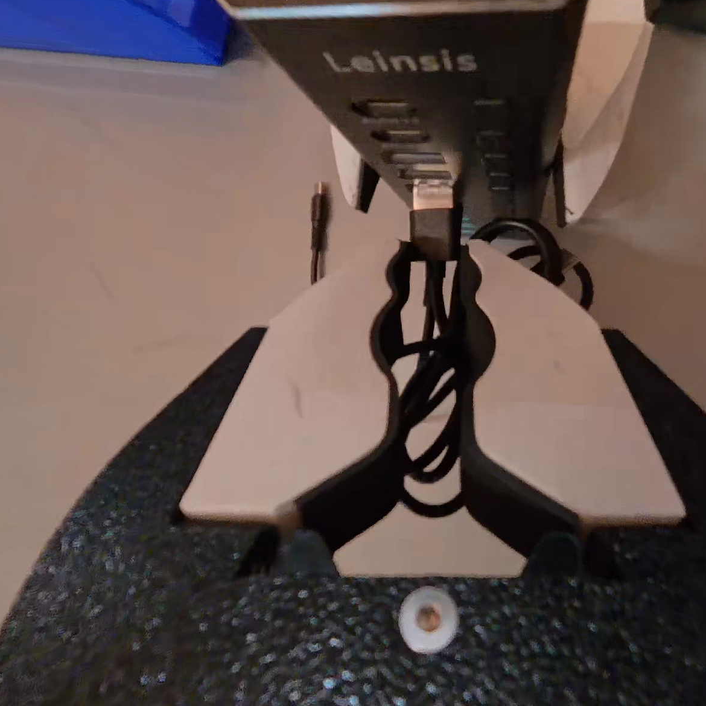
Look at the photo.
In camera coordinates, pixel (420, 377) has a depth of 12.9 centimeters.
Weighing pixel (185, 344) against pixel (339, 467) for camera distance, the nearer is pixel (339, 467).
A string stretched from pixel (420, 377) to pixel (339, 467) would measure 6.1 centimeters.
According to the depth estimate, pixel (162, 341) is 31.5 centimeters from the camera.
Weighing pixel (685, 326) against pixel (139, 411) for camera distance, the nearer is pixel (685, 326).
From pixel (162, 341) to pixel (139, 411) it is 4.4 centimeters.
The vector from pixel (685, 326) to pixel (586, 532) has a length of 19.9 centimeters.
